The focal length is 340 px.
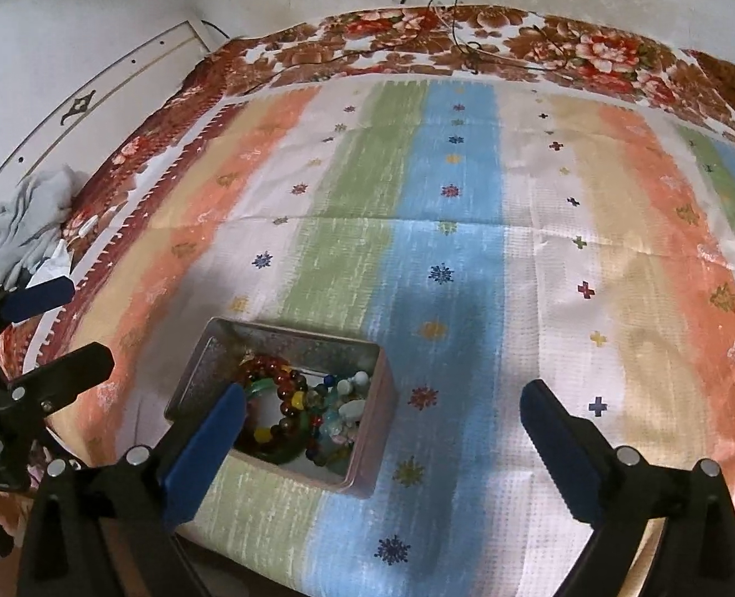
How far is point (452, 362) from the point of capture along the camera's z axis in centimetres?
25.7

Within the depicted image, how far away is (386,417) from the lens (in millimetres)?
216

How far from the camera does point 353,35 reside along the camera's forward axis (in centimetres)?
75.4

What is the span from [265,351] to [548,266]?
0.265 meters

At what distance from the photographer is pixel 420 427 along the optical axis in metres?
0.232

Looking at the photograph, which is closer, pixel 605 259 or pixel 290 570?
pixel 290 570

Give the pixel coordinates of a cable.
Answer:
[457,3]

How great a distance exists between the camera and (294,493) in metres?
0.218

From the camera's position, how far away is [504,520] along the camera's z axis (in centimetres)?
17.7

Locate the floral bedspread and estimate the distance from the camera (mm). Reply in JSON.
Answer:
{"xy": [496, 36], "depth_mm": 631}

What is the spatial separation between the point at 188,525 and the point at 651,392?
0.397 m

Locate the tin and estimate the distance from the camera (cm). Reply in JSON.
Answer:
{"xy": [374, 392], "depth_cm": 18.9}

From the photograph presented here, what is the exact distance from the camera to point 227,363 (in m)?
0.267

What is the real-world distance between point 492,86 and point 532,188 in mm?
317

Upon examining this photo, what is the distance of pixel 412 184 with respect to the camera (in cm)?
38.4

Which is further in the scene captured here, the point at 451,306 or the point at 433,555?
the point at 451,306

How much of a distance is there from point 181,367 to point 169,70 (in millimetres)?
1114

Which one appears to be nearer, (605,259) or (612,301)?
(612,301)

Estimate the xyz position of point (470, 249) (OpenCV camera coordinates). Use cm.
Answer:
(9.9, -4.7, 31.7)

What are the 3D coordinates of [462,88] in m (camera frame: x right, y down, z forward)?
(0.169, -0.381, 0.517)
